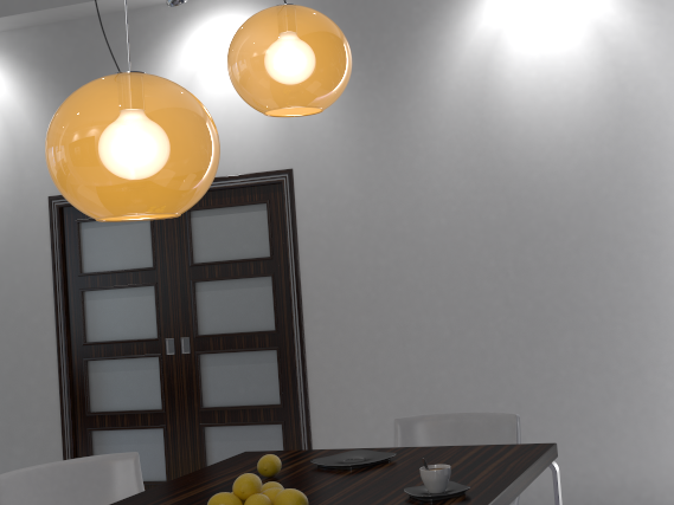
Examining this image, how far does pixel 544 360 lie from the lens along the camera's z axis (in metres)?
5.82

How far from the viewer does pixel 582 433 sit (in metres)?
5.74

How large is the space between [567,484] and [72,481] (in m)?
2.97

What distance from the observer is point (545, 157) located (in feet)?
19.1

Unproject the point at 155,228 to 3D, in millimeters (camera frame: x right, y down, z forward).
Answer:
(-1142, -154, 6817)

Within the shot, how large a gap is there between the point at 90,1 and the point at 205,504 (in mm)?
4473

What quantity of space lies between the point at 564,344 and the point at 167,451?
8.63 feet

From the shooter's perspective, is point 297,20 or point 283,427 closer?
point 297,20

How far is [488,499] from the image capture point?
2.64 metres

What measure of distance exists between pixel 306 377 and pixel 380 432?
1.84 feet

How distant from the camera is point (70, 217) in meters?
7.06

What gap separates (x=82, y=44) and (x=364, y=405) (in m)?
3.00

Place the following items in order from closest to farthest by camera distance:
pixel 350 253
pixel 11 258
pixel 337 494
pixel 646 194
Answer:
pixel 337 494
pixel 646 194
pixel 350 253
pixel 11 258

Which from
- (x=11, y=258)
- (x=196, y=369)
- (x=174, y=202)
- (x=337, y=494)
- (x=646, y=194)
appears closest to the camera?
(x=174, y=202)

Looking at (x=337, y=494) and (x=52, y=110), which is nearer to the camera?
(x=337, y=494)

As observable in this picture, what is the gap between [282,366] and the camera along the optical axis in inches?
255

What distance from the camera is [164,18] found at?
22.2 ft

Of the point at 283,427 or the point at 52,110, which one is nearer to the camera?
the point at 283,427

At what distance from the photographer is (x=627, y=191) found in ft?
18.5

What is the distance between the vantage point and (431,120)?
19.9ft

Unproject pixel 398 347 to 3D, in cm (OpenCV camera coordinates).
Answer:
(36, 55, 616)

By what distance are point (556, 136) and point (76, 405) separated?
11.7 ft

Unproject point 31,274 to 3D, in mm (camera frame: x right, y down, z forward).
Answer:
(-1998, 143, 7159)
